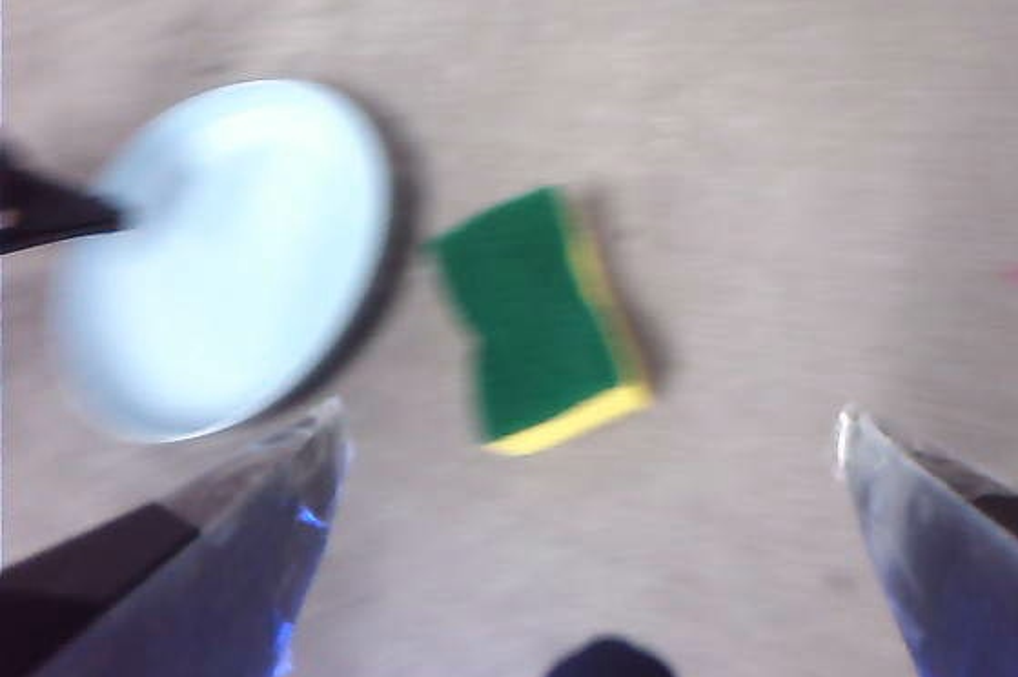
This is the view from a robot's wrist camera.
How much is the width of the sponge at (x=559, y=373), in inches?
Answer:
around 2.6 inches
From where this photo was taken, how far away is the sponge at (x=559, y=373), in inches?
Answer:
around 12.7 inches
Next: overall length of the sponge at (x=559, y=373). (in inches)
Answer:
around 4.1 inches
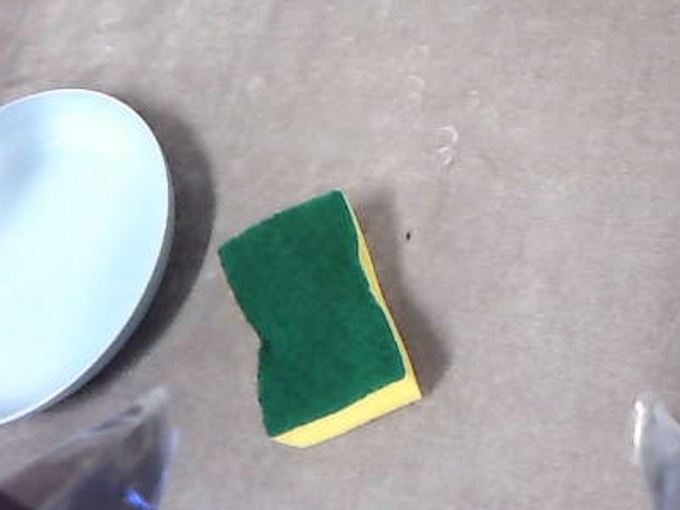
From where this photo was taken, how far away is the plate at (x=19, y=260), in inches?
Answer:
around 17.4 inches
